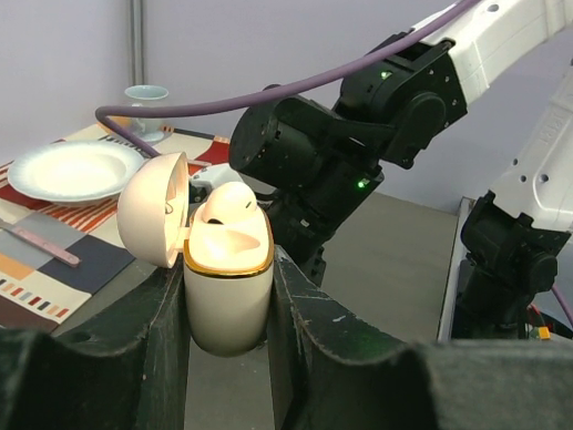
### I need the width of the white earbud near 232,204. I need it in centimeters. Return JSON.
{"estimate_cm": 1.3}

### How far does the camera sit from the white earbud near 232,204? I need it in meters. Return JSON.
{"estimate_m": 0.114}

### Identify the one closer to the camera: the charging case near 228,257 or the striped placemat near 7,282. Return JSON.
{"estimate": "charging case"}

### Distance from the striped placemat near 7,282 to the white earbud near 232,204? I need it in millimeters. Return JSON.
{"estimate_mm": 484}

